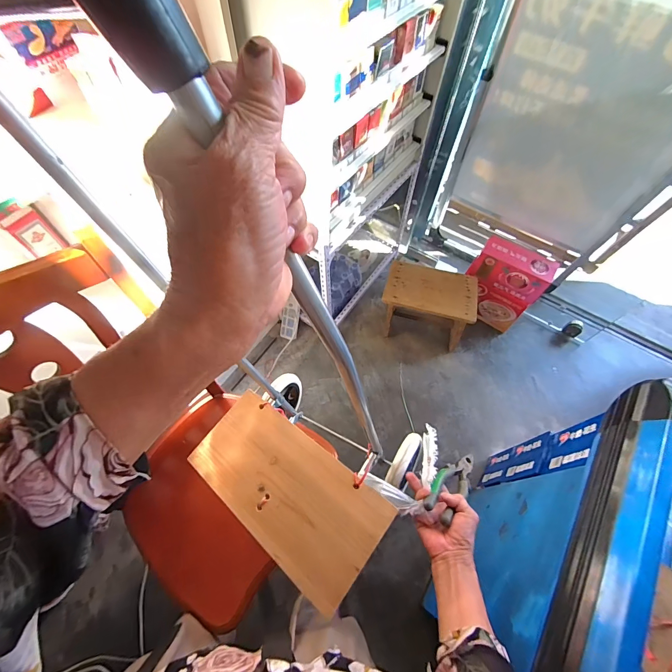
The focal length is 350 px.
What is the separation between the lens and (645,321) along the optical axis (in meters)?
1.56

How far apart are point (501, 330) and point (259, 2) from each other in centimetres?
136.6

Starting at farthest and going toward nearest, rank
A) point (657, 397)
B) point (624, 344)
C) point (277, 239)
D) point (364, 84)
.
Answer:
point (624, 344) > point (364, 84) > point (657, 397) > point (277, 239)

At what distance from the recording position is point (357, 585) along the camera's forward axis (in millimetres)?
1095

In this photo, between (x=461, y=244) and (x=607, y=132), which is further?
(x=461, y=244)

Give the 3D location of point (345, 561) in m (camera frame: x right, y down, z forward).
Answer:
(0.015, 0.335, 0.519)

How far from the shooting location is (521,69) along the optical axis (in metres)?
1.03

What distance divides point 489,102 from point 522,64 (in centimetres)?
13.9

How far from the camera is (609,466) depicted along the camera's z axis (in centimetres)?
53.5

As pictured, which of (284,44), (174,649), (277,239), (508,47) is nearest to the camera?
(277,239)

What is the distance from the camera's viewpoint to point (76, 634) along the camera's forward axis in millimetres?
1041

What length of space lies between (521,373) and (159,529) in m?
1.38

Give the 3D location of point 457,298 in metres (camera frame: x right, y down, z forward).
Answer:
(0.448, -0.138, 1.283)

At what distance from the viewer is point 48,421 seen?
5.59 inches

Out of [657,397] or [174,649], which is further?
[657,397]

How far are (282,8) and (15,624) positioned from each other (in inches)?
33.08

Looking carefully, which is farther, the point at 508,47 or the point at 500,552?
the point at 508,47

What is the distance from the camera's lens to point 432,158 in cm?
138.1

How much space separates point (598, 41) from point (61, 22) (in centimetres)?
123.6

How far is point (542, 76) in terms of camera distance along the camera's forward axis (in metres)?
1.02

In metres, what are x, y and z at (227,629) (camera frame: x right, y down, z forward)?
(-0.223, 0.606, 0.719)

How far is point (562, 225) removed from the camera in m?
1.35

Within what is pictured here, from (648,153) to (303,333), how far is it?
51.10 inches
